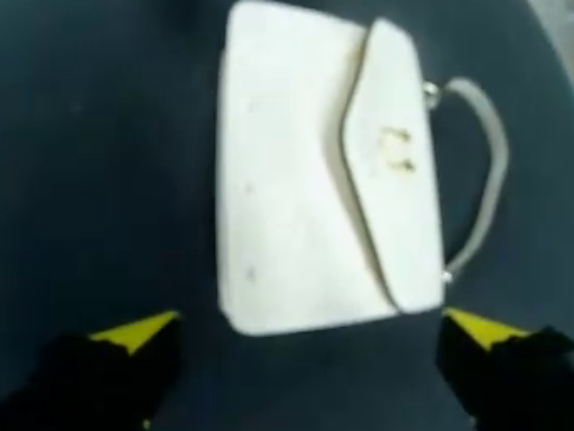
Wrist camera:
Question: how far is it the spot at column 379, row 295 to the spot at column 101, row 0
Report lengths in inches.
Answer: 12.5

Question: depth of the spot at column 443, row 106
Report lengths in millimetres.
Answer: 291

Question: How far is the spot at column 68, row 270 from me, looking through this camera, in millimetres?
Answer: 215

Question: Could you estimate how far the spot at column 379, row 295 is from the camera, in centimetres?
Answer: 19.8

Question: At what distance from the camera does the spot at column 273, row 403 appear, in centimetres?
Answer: 23.1

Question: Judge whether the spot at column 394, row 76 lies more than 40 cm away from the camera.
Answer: No.

